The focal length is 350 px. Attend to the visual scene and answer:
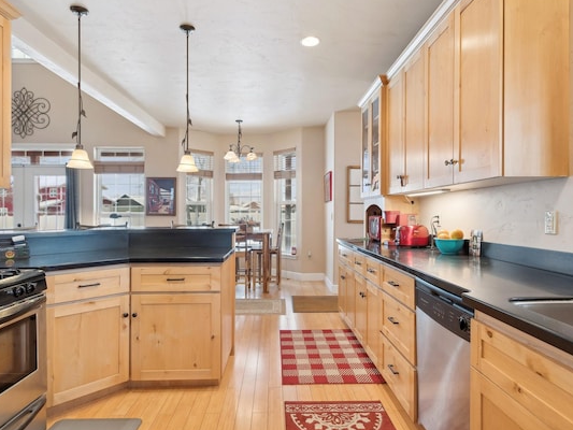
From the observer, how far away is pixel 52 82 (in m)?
6.25

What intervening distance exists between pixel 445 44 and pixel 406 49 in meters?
0.62

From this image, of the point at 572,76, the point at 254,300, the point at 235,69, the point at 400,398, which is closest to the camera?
the point at 572,76

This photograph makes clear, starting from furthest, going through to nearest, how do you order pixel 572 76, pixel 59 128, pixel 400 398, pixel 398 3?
pixel 59 128 → pixel 398 3 → pixel 400 398 → pixel 572 76

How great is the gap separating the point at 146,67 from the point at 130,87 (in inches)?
31.0

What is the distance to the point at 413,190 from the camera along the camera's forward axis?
278 cm

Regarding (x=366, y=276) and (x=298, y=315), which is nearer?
(x=366, y=276)

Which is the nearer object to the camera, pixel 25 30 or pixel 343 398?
pixel 343 398

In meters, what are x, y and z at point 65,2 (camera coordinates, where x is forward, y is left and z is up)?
(2.55, 1.63, 1.56)

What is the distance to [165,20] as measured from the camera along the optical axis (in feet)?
9.18

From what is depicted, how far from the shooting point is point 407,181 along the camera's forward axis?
9.39ft

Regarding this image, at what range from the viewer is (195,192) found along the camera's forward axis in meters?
6.76

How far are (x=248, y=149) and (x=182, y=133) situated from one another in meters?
1.31

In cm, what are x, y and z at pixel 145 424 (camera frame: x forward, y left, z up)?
(200, 81, -121)

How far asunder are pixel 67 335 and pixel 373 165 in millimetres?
3013

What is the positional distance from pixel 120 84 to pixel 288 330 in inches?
139

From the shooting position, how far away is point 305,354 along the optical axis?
3.02m

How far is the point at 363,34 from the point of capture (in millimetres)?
3049

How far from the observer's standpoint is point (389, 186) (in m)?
3.31

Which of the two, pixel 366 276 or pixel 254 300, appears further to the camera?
pixel 254 300

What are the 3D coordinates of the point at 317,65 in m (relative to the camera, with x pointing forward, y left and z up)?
(3.70, -0.32, 1.57)

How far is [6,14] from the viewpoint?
2.12 m

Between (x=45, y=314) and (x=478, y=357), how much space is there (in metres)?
2.10
